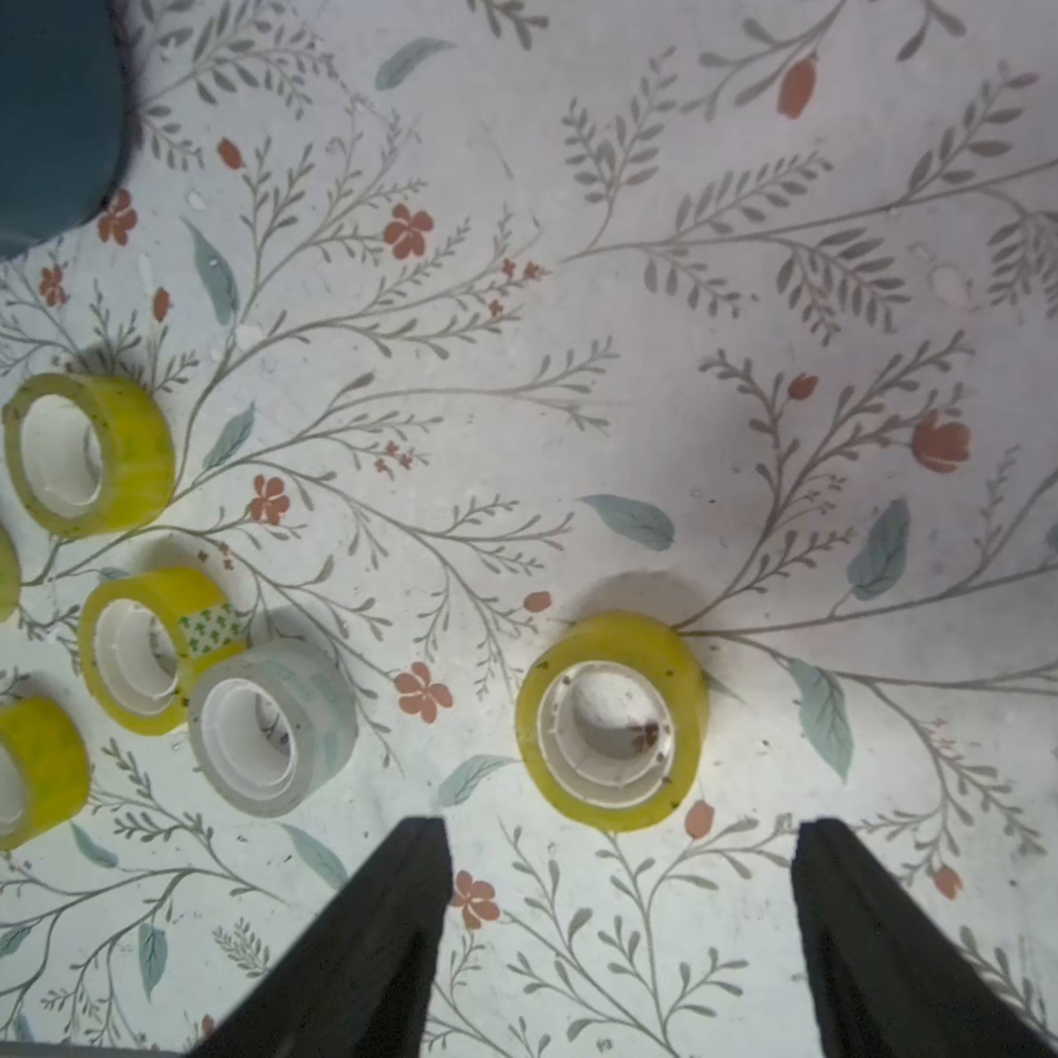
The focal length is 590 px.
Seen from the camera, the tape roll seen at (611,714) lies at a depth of 0.17 meters.
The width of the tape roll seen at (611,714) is 0.05 meters.
